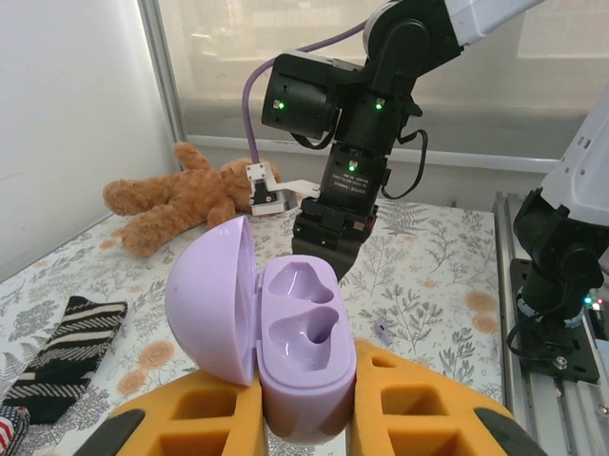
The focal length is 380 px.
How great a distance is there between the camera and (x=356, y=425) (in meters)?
0.065

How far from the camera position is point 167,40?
2.751 ft

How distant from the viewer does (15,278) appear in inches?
22.99

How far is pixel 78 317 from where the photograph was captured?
48.5 centimetres

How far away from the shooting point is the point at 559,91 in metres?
0.658

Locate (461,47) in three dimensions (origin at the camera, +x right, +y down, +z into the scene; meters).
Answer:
(0.124, -0.140, 0.286)

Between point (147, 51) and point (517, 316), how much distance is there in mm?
890

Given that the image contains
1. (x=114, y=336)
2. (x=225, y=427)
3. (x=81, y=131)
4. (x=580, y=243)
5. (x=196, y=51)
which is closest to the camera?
(x=225, y=427)

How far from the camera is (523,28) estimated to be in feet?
2.071

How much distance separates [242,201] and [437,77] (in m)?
0.443

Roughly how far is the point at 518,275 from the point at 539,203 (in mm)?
150

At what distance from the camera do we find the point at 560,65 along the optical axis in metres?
0.639

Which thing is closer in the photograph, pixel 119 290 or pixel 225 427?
pixel 225 427

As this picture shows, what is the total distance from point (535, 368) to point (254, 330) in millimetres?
416

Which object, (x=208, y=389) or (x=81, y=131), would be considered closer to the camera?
(x=208, y=389)

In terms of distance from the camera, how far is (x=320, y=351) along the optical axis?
0.082 m

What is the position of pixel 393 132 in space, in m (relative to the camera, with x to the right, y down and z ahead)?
(0.080, -0.082, 0.322)
